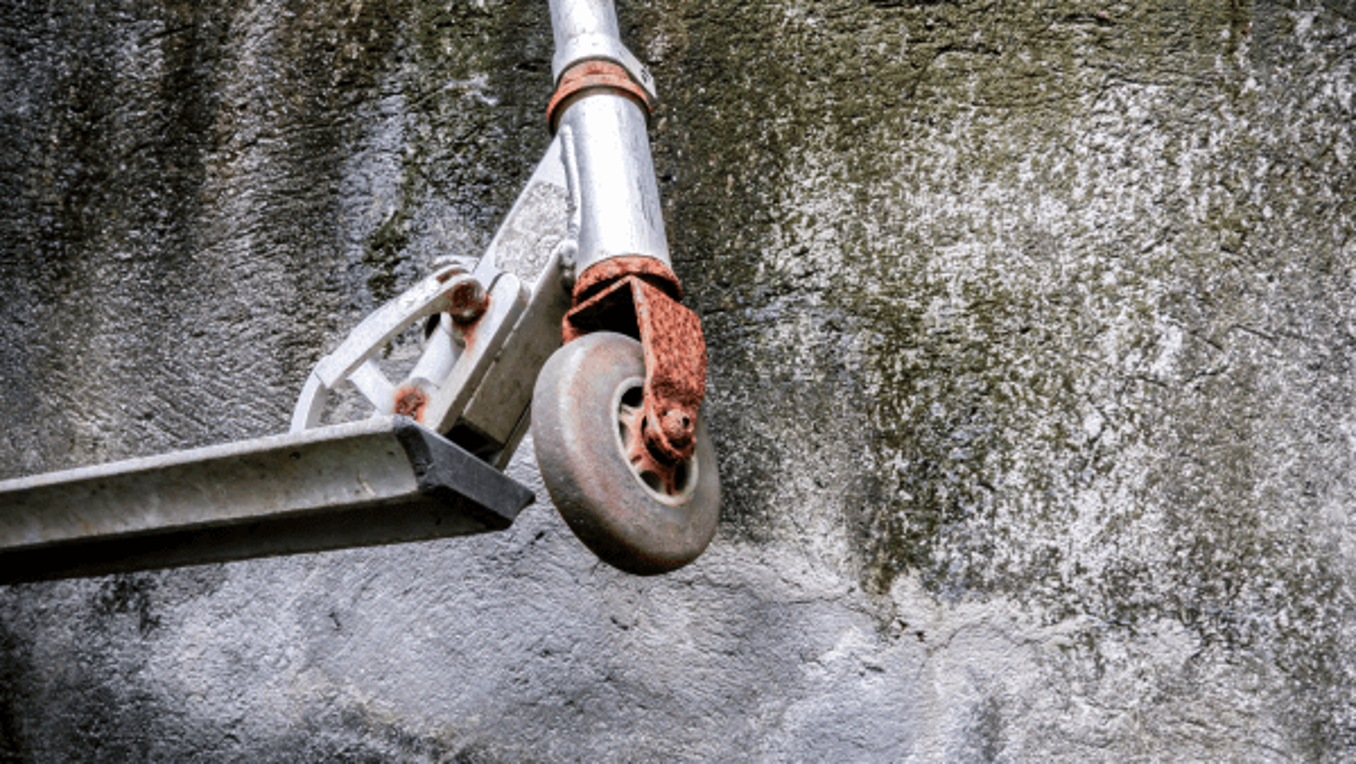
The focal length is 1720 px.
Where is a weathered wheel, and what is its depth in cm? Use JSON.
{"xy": [606, 469], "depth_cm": 66.1}
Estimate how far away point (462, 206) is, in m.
0.938
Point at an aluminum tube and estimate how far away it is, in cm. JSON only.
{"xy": [615, 181], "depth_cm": 74.1}
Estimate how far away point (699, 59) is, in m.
0.937
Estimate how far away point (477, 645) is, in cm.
85.7
